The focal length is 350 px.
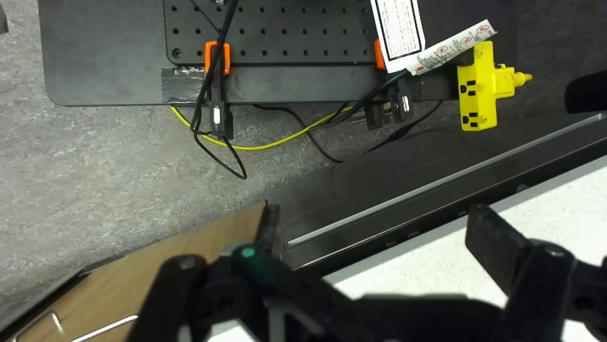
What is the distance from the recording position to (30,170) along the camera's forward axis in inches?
46.33

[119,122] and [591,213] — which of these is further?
[119,122]

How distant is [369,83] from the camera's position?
460 millimetres

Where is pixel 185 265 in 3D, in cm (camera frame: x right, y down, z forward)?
(-3.6, 2.9, 10.6)

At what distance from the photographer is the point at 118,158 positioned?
119.8cm

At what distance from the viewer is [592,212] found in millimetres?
392

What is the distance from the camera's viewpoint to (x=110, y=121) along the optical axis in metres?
1.19

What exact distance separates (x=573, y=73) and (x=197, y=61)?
1599 millimetres

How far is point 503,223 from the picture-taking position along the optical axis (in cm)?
13.5

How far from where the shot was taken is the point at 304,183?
1.08 metres

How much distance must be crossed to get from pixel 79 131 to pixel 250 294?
1312 millimetres

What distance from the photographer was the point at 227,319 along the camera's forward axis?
0.385 ft

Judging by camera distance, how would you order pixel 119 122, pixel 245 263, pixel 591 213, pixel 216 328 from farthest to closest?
pixel 119 122, pixel 591 213, pixel 216 328, pixel 245 263

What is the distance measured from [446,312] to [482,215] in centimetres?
6.9

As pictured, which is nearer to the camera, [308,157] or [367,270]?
[367,270]

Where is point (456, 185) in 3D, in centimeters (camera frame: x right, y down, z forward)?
(21.4, 1.9, 49.1)

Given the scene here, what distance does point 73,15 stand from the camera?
0.40 meters

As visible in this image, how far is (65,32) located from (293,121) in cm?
85.7

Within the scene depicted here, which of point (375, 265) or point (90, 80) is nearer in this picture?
point (375, 265)

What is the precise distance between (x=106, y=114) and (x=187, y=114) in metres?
0.27

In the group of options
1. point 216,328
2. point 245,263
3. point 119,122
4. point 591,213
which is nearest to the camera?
point 245,263

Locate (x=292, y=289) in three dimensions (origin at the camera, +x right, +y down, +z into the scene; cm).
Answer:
(-0.3, 3.1, 9.0)

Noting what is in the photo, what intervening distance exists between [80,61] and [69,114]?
0.94 metres
